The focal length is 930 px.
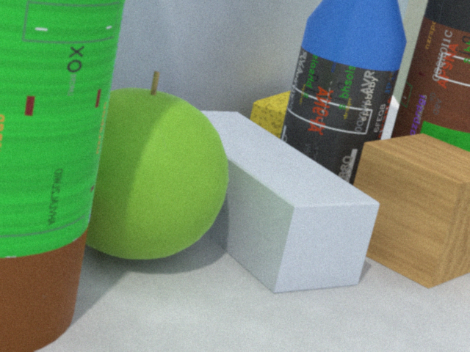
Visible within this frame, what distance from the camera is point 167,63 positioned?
511 millimetres

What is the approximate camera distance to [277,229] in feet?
1.344

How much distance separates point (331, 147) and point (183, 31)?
0.104 metres

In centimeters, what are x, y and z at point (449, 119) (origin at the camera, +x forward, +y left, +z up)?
(50.4, -11.6, 3.1)

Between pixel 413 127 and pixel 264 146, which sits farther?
pixel 413 127

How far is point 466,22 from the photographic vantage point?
0.488m

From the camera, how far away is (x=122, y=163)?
0.376m

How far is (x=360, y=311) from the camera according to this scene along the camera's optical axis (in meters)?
0.414

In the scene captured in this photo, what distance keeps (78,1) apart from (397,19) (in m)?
0.246

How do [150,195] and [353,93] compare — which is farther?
[353,93]

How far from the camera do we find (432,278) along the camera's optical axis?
17.74 inches

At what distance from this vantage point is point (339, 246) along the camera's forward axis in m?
0.423

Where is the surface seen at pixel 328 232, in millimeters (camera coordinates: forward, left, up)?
(416, -42, -25)

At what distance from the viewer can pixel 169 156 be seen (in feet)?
1.246

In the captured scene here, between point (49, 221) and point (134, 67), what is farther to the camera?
point (134, 67)

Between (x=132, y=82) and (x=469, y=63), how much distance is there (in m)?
0.179

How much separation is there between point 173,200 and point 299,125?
141 millimetres
